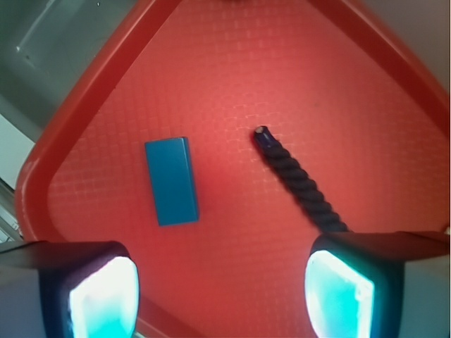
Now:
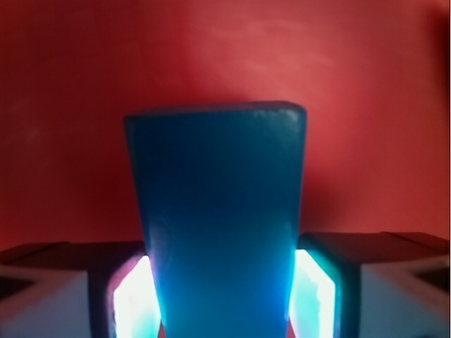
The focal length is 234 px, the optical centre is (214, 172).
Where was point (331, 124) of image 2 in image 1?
[224, 178]
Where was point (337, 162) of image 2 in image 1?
[231, 197]
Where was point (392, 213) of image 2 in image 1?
[275, 230]
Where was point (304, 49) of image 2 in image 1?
[205, 145]
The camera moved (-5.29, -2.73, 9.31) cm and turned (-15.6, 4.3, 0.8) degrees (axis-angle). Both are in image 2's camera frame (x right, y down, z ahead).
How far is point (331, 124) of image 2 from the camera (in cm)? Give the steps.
Match in image 1: (224, 178)
Lens distortion: small
Without the rotation = (224, 178) rotated by (15.6, -4.3, -0.8) degrees = (206, 113)
Disparity in x = 206 - 331 = -125 px
Pixels from centre = 206 - 214 = -8 px
Depth = (focal length * move right - pixels from centre * move ahead) / disparity = (234 * (-5.29) - (-8) * 9.31) / (-125) = (-1237.86 - (-74.48)) / (-125) = -1163.38 / (-125) = 9.3 cm
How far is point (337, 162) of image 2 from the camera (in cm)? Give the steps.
Match in image 1: (231, 197)
Lens distortion: small
Without the rotation = (231, 197) rotated by (15.6, -4.3, -0.8) degrees = (213, 133)
Disparity in x = 213 - 337 = -124 px
Pixels from centre = 213 - 214 = -1 px
Depth = (focal length * move right - pixels from centre * move ahead) / disparity = (234 * (-5.29) - (-1) * 9.31) / (-124) = (-1237.86 - (-9.31)) / (-124) = -1228.55 / (-124) = 9.9 cm
